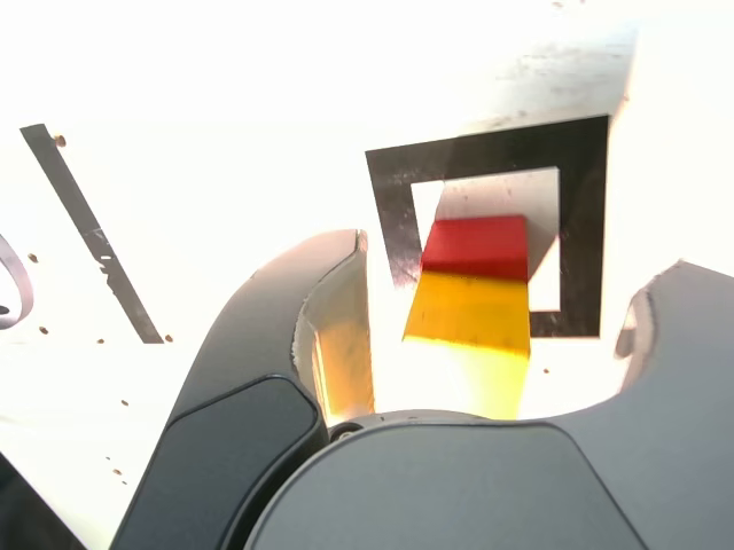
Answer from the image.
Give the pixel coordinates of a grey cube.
not in this picture
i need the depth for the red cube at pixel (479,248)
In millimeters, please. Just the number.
177
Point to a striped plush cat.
not in frame
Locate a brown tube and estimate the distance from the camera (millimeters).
not found
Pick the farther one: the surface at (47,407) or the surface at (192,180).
surface at (47,407)
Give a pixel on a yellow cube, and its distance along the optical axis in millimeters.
(470,327), 146 mm
